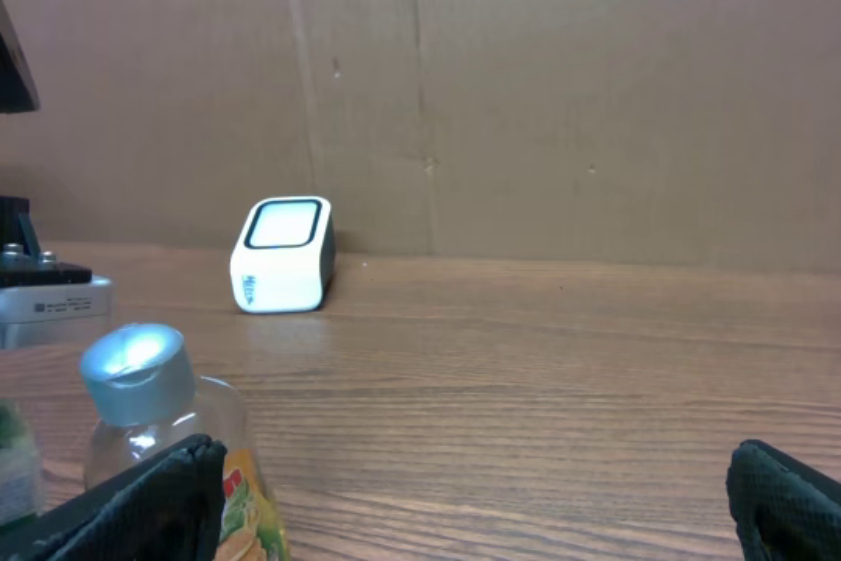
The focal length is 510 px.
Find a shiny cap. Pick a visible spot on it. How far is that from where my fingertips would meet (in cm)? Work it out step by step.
Where the fingertips would meet: pixel (486, 464), depth ≈ 9.5 cm
Shiny cap: pixel (137, 373), depth ≈ 17.3 cm
Forward = object depth - fingertip depth = 17.3 - 9.5 = 7.8 cm
Right of the fingertips ≈ -12.1 cm
Down from the fingertips ≈ -0.2 cm
Distance = sqrt(forward^2 + right^2 + down^2) = sqrt(7.8^2 + (-12.1)^2 + (-0.2)^2) = 14.4 cm
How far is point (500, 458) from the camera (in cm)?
34.0
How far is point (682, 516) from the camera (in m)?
0.30
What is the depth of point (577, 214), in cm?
60.7
